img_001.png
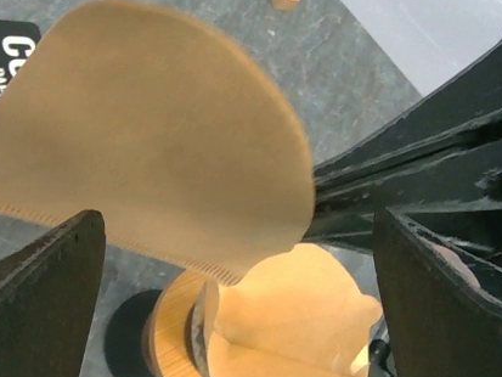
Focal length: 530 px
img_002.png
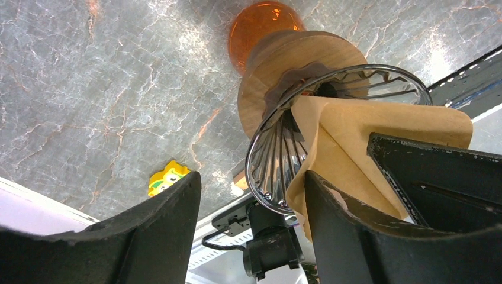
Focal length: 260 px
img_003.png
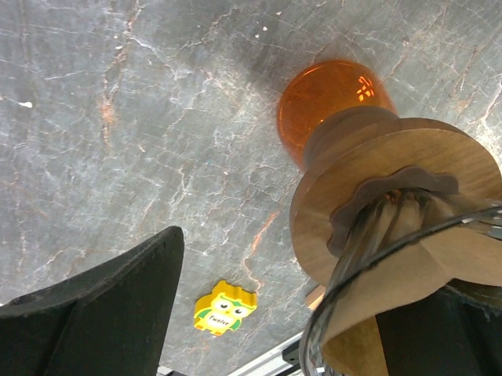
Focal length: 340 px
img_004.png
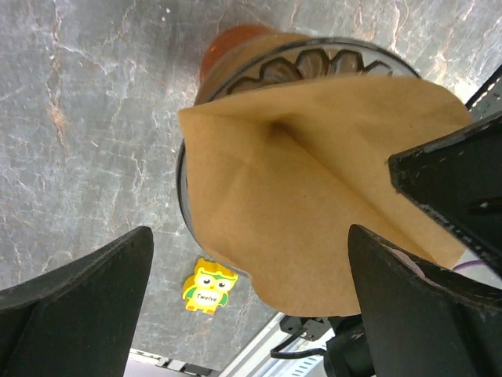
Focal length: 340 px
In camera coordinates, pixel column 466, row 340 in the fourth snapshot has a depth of 66mm.
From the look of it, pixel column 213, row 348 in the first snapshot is 264mm from the camera.
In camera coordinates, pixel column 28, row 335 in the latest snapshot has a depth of 66mm.
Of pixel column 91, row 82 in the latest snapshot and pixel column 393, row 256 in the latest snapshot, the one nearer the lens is pixel column 393, row 256 in the latest snapshot.
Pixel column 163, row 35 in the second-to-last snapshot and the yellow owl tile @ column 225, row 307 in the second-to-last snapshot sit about 279mm from each other.
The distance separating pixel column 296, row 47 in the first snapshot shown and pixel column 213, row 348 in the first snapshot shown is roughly 482mm.
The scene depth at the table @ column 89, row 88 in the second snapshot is 290mm.
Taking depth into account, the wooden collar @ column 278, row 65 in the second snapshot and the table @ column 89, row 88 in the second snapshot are 241mm apart.
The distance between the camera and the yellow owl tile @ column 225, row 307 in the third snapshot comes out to 378mm.
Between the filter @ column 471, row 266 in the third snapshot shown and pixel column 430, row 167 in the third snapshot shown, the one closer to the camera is the filter @ column 471, row 266 in the third snapshot shown.
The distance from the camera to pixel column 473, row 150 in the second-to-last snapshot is 136mm.
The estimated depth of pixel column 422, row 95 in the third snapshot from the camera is 264mm.
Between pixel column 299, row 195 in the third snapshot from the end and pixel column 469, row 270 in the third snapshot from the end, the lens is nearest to pixel column 469, row 270 in the third snapshot from the end.
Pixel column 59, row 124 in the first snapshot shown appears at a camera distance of 133mm.
